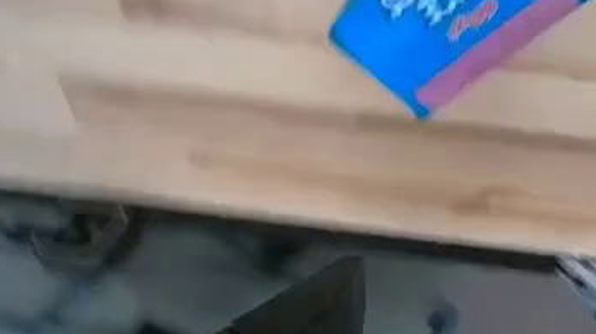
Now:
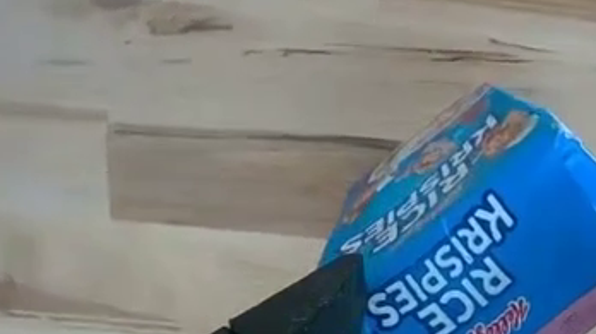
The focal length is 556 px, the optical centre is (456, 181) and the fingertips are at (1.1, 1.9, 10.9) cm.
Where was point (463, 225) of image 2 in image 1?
out of view
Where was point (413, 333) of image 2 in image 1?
[412, 21]
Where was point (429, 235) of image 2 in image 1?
out of view
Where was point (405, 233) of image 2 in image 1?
out of view
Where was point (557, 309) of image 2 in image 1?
[518, 8]
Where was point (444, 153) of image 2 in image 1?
out of view
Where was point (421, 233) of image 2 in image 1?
out of view
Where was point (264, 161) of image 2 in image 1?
out of view
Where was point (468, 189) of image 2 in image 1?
out of view
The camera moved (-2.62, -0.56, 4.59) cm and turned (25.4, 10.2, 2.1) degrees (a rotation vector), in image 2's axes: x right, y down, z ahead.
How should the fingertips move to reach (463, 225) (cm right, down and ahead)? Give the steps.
Same point in image 1: out of view, so can't triangulate
Depth ≈ 10.5 cm
Right of the camera = (x - centre x) * depth / focal length = (463 - 456) * 10.5 / 556 = 0.1 cm
Down from the camera = (y - centre y) * depth / focal length = (225 - 181) * 10.5 / 556 = 0.8 cm
Offset = (right, down, depth) - fingertips = (0.1, 0.8, 10.5) - (1.1, 1.9, 10.9) = (-1.0, -1.1, -0.4) cm
Would closing now pinch that exact spot? maybe
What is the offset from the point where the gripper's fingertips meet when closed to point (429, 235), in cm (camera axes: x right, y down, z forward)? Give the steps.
Same point in image 1: out of view, so can't triangulate
Depth ≈ 10.6 cm
Right of the camera = (x - centre x) * depth / focal length = (429 - 456) * 10.6 / 556 = -0.5 cm
Down from the camera = (y - centre y) * depth / focal length = (235 - 181) * 10.6 / 556 = 1.0 cm
Offset = (right, down, depth) - fingertips = (-0.5, 1.0, 10.6) - (1.1, 1.9, 10.9) = (-1.6, -0.9, -0.3) cm
Would closing now pinch that exact spot? yes
